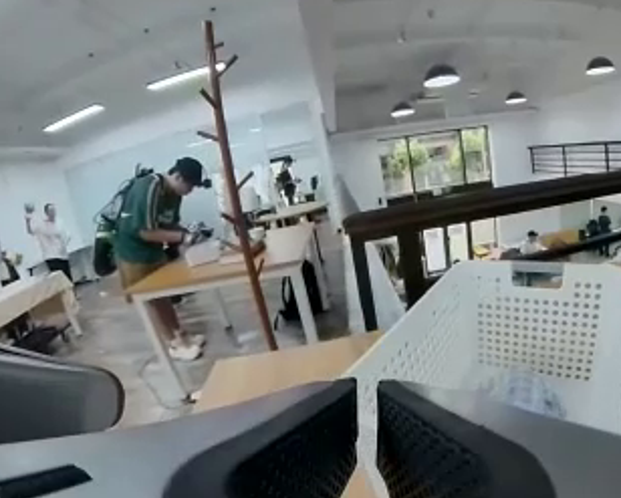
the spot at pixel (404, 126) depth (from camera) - 644.2 cm.
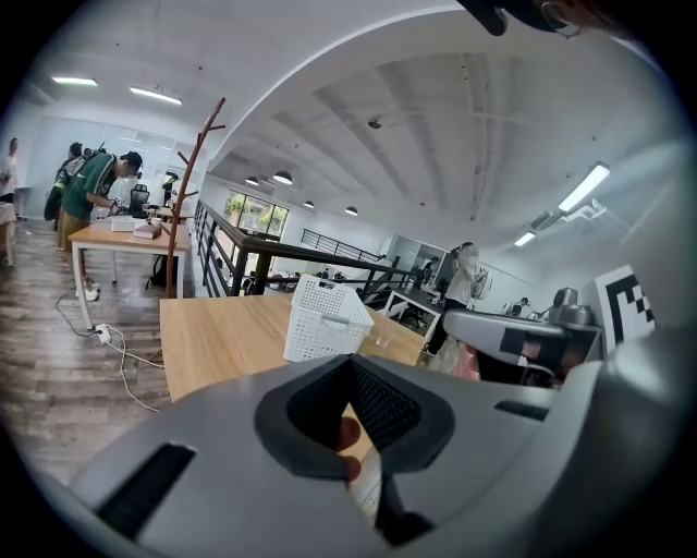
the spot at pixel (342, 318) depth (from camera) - 45.2 cm.
